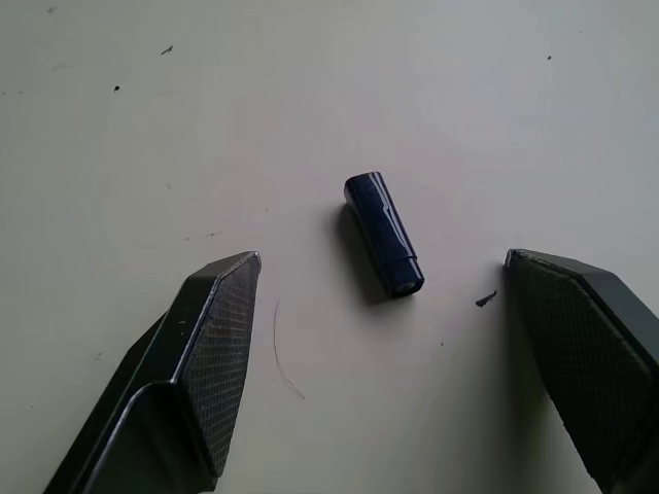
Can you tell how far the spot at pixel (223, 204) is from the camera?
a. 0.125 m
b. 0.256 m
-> a. 0.125 m
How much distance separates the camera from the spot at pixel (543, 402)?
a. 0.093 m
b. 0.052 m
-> a. 0.093 m
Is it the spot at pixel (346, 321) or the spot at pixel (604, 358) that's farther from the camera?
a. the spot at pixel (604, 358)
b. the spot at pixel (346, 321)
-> b. the spot at pixel (346, 321)
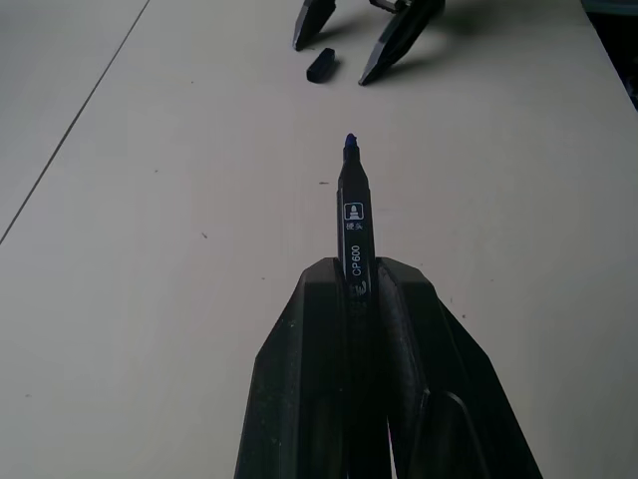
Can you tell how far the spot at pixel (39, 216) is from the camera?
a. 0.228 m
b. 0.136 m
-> a. 0.228 m
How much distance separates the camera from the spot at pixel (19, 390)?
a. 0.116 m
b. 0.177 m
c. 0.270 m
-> b. 0.177 m
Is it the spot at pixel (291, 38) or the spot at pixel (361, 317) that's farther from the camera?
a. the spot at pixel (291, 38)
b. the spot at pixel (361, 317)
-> a. the spot at pixel (291, 38)
